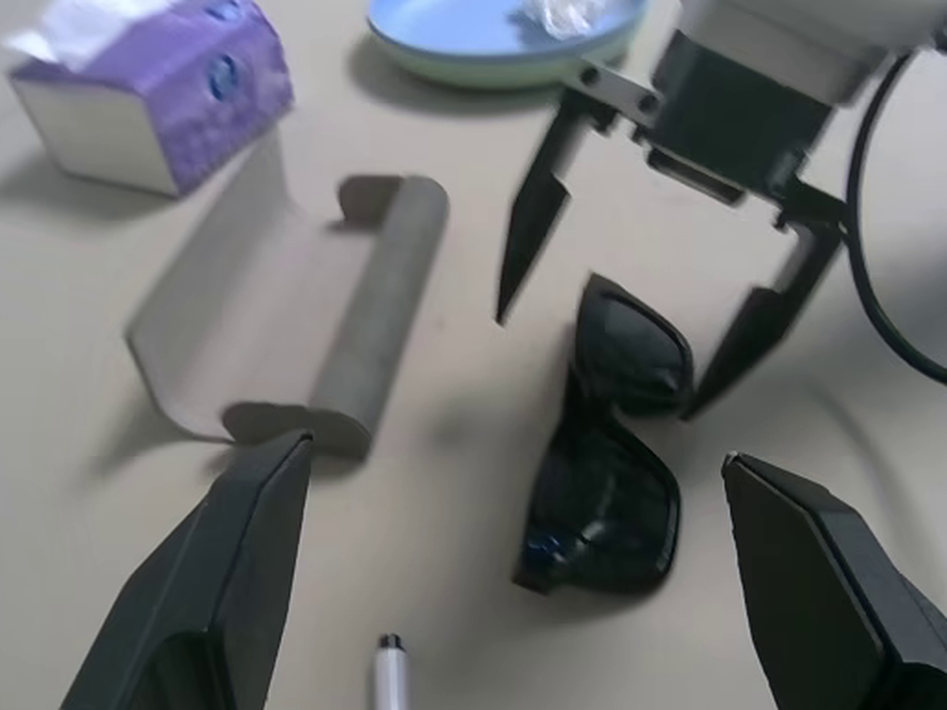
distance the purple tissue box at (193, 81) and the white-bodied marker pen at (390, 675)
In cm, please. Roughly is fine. 33 cm.
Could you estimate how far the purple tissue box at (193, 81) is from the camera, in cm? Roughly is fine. 39 cm.
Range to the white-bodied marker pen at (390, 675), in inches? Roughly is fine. 9 in.
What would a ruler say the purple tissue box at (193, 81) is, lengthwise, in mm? 147 mm.
